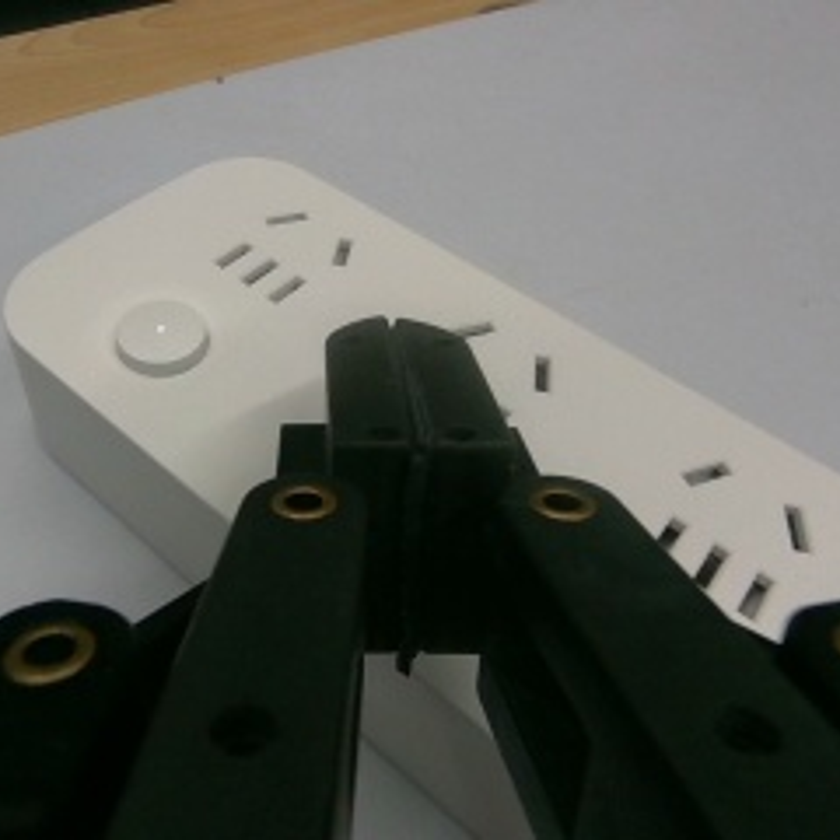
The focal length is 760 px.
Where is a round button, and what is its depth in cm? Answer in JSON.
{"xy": [162, 334], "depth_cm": 12.0}
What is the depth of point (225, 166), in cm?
15.2
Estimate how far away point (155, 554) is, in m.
0.135
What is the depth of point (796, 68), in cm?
27.3
